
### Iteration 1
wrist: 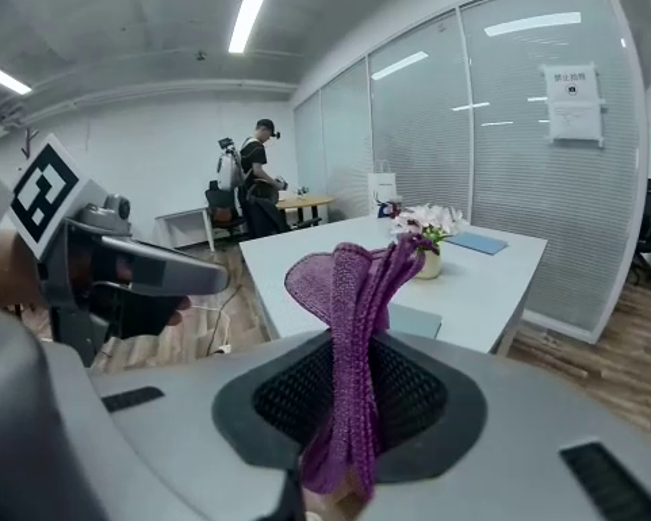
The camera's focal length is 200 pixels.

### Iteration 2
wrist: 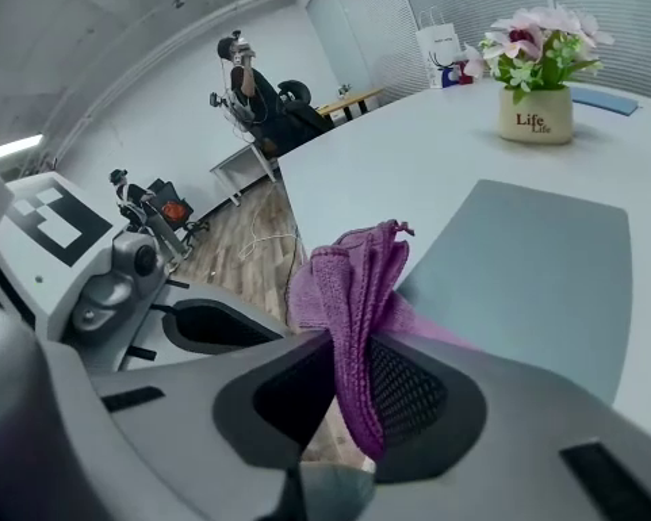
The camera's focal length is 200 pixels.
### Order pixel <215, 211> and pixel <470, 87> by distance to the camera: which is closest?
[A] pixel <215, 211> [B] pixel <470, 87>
B

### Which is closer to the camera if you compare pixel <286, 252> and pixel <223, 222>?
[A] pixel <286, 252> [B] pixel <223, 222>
A

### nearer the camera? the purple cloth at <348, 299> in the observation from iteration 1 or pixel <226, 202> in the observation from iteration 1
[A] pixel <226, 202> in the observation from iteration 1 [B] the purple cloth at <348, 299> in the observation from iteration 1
B

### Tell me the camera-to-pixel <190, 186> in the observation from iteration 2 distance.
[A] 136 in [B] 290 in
A

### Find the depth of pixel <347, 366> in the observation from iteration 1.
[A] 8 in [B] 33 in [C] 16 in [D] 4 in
D

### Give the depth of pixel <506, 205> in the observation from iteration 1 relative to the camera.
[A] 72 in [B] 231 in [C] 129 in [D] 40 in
D

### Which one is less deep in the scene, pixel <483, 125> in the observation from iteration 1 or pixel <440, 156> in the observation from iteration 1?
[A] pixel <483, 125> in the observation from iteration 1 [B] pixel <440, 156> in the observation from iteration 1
A

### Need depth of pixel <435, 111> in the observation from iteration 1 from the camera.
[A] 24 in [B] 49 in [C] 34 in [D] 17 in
B

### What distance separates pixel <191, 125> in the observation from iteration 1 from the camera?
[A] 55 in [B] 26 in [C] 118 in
C

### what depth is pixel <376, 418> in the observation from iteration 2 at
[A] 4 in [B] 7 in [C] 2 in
A

